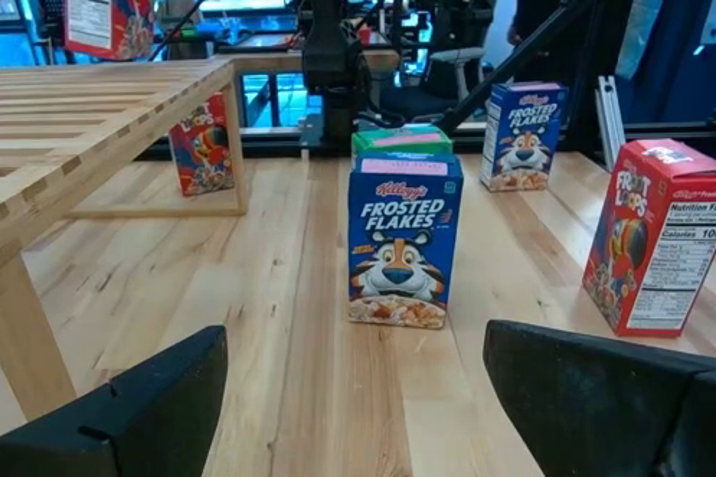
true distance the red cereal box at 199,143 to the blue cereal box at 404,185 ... 14.4 inches
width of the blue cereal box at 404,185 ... 2.9 inches
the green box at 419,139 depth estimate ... 14.3 inches
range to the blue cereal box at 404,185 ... 12.4 inches
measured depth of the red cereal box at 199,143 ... 23.6 inches
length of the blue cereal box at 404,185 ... 5.2 inches
